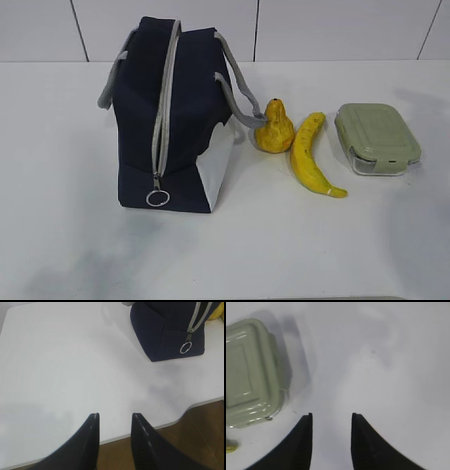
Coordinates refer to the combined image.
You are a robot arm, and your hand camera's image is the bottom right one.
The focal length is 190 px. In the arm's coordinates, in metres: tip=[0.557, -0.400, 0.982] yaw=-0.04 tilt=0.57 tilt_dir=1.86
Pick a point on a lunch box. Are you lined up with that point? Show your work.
Lunch box: at (242, 374)
Spot straight below the gripper: (352, 416)
Error right in the picture ≈ -0.143 m
Error up in the picture ≈ 0.058 m
Picture right, in the arm's axes = (cos(yaw), sin(yaw)) = (cos(-0.04), sin(-0.04)) = (0.999, -0.040)
Picture up, in the arm's axes = (-sin(yaw), cos(yaw)) = (0.040, 0.999)
Move = error right × picture right + error up × picture up = -0.143 × (0.999, -0.040) + 0.058 × (0.040, 0.999) = (-0.141, 0.064) m
Target = tip + move = (0.557, -0.400) + (-0.141, 0.064) = (0.416, -0.336) m
Length of the move = √((-0.141)² + 0.064²) = 0.155 m
Lined up (within 0.02 m)? 0.155 ≥ 0.02, so no
